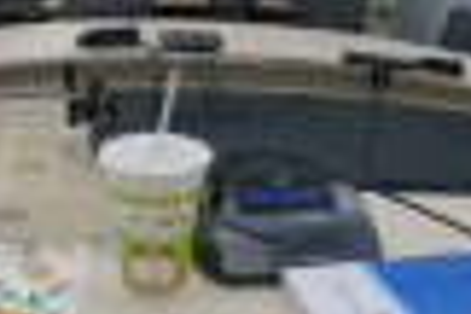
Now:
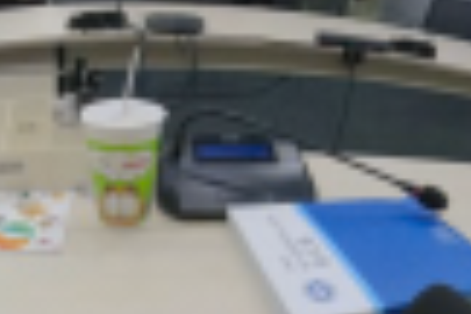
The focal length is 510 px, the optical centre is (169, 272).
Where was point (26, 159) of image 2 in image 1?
[30, 207]
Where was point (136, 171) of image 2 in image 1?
[174, 229]
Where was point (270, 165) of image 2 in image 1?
[327, 214]
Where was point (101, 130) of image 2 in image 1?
[131, 178]
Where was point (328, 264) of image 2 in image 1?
out of view
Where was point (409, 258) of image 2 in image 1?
out of view
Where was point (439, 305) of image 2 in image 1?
out of view
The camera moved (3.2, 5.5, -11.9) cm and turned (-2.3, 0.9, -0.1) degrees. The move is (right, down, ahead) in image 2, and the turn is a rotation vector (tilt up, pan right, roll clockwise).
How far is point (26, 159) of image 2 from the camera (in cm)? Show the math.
Match in image 1: (30, 207)
Lens distortion: too large to triangulate
Depth by eye ≈ 64.1 cm
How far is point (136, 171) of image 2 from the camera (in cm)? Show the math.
Match in image 1: (174, 229)
Lens distortion: small
Corrected for the turn = (174, 229) rotated by (2.3, -0.9, 0.1) degrees = (166, 208)
Disparity in y = 208 − 171 = 37 px
Pixels from centre = 208 − 272 = -64 px
Depth = (focal length × move down − pixels from centre × move ahead) / disparity = (510 × 5.5 − (-64) × (-11.9)) / 37 = (2805 − 761.6) / 37 = 2043.4 / 37 = 55.2 cm
